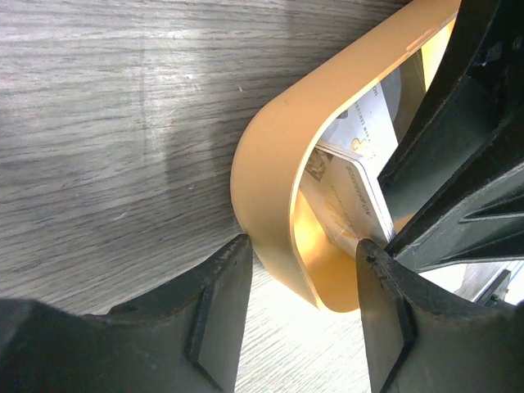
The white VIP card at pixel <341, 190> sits 2.9 centimetres from the gripper's fingertips.
